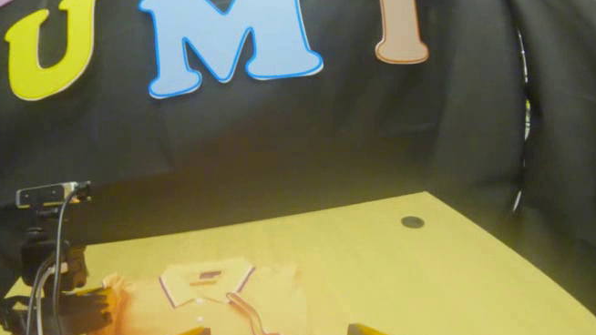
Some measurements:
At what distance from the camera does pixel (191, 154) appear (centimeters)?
58.1

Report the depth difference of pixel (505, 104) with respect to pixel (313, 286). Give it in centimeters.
21.2

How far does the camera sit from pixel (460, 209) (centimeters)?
72.7

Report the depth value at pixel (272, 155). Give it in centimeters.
62.3

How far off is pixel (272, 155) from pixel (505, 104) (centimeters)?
65.9

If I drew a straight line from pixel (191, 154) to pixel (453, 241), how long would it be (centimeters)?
58.1

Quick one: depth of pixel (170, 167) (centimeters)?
57.7

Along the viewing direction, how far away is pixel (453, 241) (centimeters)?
52.1

